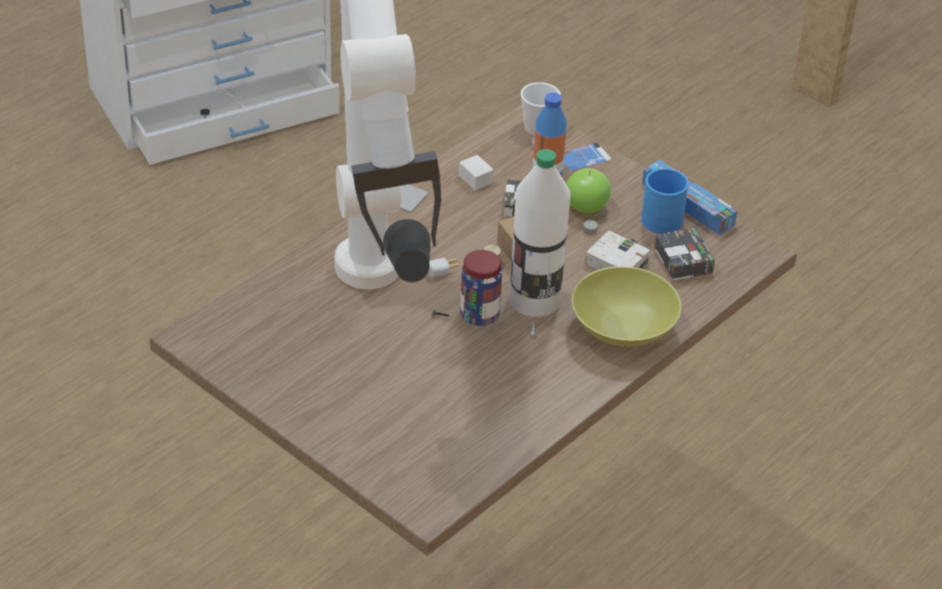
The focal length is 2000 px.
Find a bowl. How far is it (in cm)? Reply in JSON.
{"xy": [625, 305], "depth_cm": 339.9}
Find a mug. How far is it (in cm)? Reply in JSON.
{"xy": [664, 200], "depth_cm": 350.0}
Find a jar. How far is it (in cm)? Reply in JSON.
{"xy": [480, 288], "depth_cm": 329.1}
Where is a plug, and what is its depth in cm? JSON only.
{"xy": [441, 267], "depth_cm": 343.2}
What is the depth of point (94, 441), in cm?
441.1
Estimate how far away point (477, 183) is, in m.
3.614
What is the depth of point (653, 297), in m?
3.393
